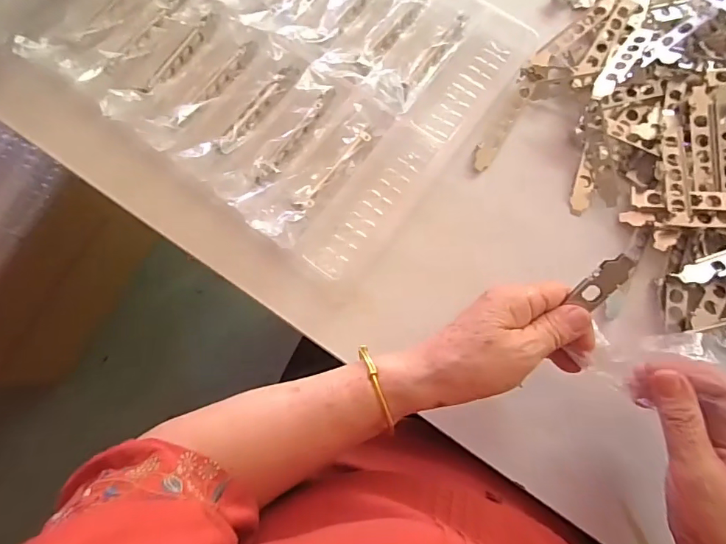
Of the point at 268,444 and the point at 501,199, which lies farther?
the point at 501,199

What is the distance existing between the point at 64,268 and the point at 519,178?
0.925 metres

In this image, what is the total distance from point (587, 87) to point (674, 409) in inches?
12.39

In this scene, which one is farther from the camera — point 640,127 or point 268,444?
point 640,127

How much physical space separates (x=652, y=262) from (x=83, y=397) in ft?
3.815

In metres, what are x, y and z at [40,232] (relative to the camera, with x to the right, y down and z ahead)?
(-0.618, -0.080, 0.892)

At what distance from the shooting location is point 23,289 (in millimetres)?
917

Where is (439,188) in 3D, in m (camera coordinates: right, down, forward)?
(0.077, -0.085, 0.456)

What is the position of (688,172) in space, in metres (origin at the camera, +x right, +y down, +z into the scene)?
(0.311, -0.096, 0.438)

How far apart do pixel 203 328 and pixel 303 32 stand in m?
0.950

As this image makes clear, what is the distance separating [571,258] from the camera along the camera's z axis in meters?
0.455

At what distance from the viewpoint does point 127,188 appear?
18.14 inches

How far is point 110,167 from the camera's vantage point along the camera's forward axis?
1.506 ft

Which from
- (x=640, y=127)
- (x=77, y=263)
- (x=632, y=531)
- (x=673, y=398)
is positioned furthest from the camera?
(x=77, y=263)

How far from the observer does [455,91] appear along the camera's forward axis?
1.577 ft

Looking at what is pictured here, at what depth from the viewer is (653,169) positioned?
448 millimetres

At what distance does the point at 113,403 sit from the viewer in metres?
1.153

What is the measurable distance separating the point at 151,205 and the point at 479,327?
1.110ft

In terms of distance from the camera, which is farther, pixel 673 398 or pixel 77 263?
pixel 77 263

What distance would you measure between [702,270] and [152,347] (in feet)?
3.740

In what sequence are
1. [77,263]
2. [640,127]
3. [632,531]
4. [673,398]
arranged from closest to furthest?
[673,398] → [632,531] → [640,127] → [77,263]

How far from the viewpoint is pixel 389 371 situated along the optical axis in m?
0.335

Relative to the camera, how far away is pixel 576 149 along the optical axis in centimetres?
46.5
